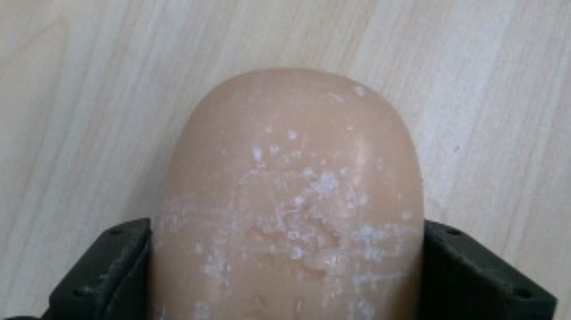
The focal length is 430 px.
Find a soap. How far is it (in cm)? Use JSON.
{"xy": [289, 226], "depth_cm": 7.4}
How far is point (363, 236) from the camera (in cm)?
7.5
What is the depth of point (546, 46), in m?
0.133
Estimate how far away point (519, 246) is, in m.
0.130
